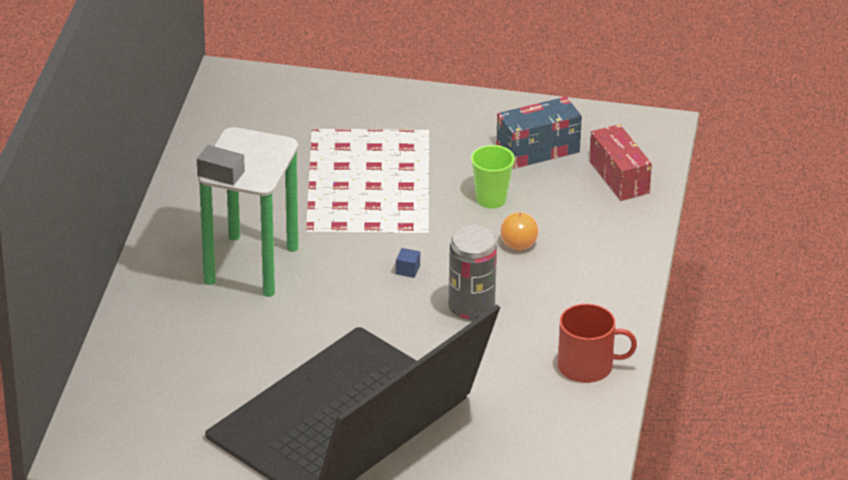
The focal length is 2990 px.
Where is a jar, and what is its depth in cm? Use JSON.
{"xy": [472, 272], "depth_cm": 488.5}
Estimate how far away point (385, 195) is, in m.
5.218
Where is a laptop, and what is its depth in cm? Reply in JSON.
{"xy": [336, 382], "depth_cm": 481.1}
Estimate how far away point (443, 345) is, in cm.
456.2
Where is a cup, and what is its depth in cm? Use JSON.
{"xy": [492, 175], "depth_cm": 513.4}
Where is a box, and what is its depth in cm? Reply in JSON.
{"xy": [620, 162], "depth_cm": 518.8}
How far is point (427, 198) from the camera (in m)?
5.212
